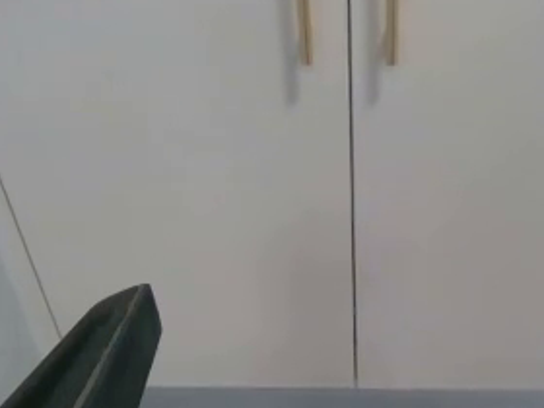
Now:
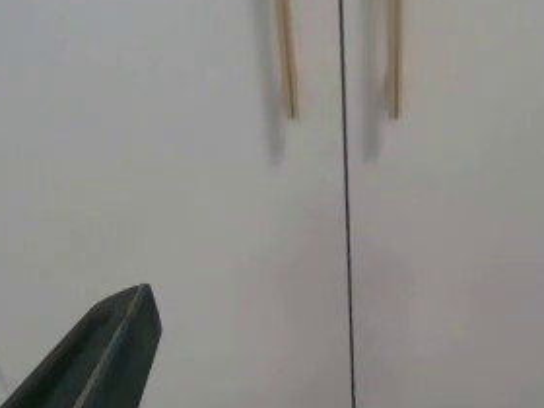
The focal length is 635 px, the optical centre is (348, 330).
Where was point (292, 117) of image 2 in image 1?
[306, 65]
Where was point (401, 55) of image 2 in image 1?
[396, 11]
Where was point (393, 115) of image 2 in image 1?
[390, 63]
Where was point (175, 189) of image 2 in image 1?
[207, 127]
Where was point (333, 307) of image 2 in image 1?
[337, 236]
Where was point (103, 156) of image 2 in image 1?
[148, 97]
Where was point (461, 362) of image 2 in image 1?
[447, 288]
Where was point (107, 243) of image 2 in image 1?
[147, 176]
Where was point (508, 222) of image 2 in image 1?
[486, 158]
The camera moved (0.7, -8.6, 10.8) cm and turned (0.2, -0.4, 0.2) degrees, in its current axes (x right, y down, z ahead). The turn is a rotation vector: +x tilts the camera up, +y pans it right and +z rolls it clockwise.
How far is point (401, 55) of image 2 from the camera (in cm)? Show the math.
In image 1: (396, 11)
Lens distortion: small
With the camera's turn undone = (396, 11) rotated by (-0.2, 0.4, -0.2) degrees = (399, 13)
Disparity in y = 13 - 55 = -42 px
Pixels from centre = 13 - 330 = -317 px
Depth = (focal length * move down - pixels from centre * move ahead) / disparity = (635 * (-8.6) - (-317) * 10.8) / (-42) = (-5461 - (-3423.6)) / (-42) = -2037.4 / (-42) = 48.5 cm
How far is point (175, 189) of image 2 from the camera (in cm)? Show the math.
In image 1: (207, 127)
Lens distortion: small
With the camera's turn undone = (207, 127) rotated by (-0.2, 0.4, -0.2) degrees = (211, 130)
Disparity in y = 130 - 189 = -59 px
Pixels from centre = 130 - 330 = -200 px
Depth = (focal length * move down - pixels from centre * move ahead) / disparity = (635 * (-8.6) - (-200) * 10.8) / (-59) = (-5461 - (-2160)) / (-59) = -3301 / (-59) = 55.9 cm
